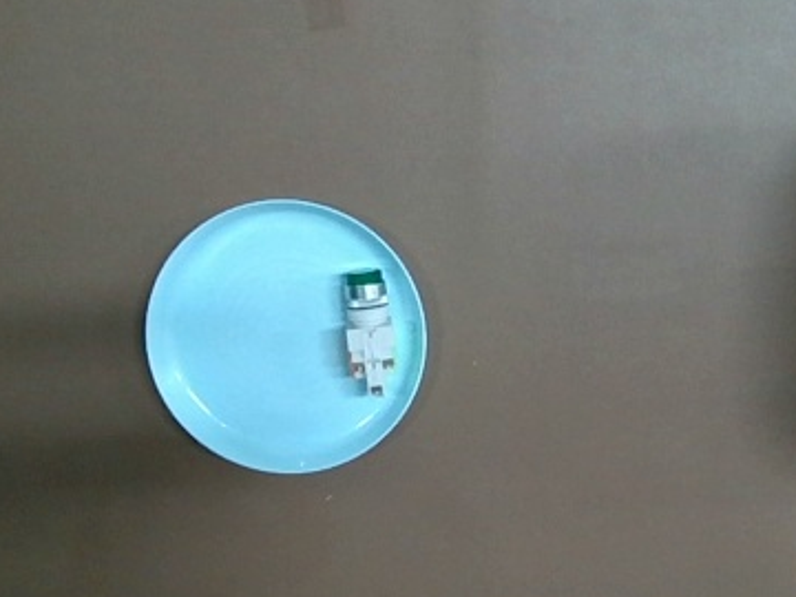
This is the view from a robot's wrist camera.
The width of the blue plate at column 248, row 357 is 18.7 cm.
